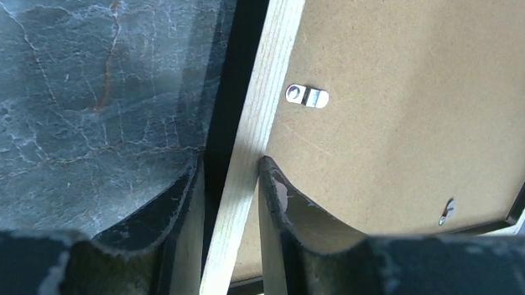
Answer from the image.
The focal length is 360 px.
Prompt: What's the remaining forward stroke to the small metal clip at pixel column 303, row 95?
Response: 25 mm

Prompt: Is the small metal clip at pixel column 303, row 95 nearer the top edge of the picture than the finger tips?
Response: yes

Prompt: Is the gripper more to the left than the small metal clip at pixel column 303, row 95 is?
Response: yes

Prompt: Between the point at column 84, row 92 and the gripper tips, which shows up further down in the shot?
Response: the gripper tips

